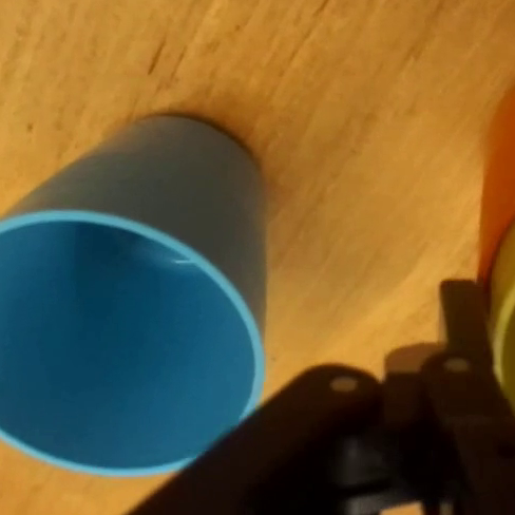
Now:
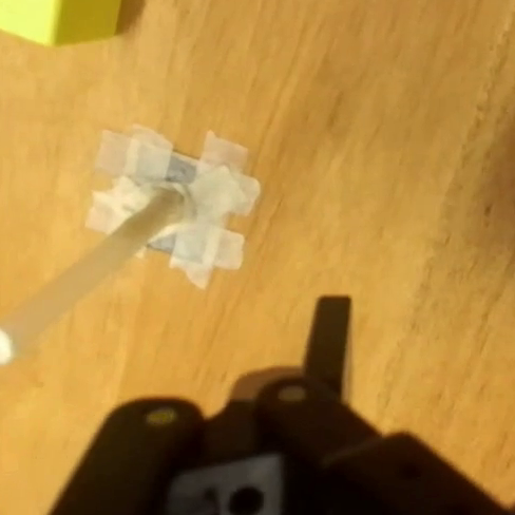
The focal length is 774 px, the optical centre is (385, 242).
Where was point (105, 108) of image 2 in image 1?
out of view
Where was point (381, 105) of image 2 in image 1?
out of view
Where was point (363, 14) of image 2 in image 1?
out of view
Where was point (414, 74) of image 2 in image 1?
out of view
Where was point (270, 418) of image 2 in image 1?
on the gripper
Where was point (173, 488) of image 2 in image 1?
on the gripper
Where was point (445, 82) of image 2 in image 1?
out of view
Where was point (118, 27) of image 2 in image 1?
out of view
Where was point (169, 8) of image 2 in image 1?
out of view
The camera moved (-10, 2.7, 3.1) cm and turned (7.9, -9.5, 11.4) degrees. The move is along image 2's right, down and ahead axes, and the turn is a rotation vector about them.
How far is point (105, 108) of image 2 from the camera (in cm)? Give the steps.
In image 1: out of view, so can't triangulate
Depth ≈ 22.1 cm
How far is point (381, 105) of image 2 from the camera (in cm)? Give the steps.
In image 1: out of view, so can't triangulate
Depth ≈ 21.5 cm
